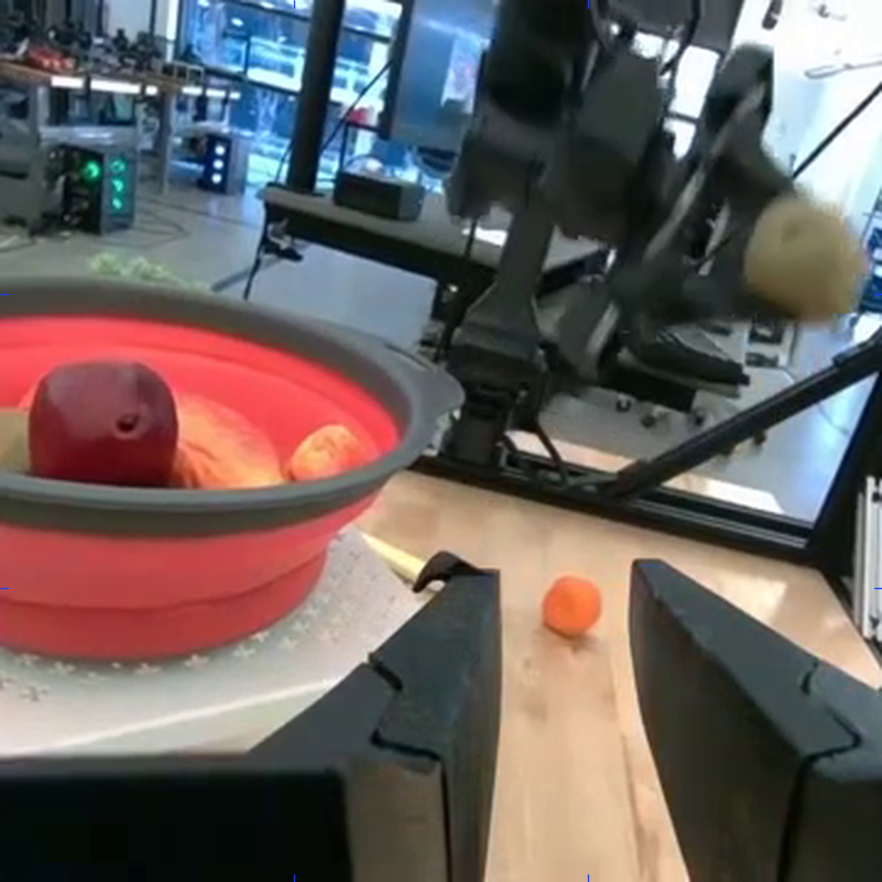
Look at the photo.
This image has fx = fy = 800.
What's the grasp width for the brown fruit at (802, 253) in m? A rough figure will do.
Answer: 0.06m
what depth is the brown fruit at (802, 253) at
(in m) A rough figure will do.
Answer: 0.37m
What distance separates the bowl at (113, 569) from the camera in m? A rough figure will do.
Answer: 0.21m
